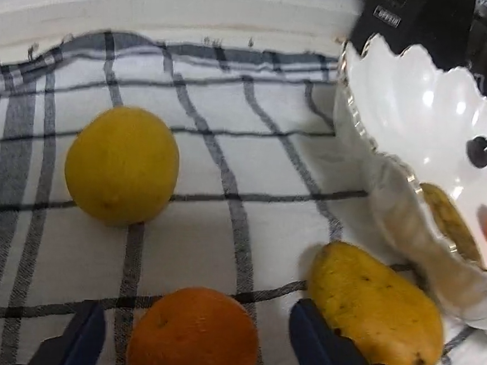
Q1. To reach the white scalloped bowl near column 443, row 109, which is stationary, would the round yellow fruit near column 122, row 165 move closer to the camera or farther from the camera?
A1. farther

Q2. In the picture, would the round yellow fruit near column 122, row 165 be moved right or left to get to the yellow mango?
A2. right

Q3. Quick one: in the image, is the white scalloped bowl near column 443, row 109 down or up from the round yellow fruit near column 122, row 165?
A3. up

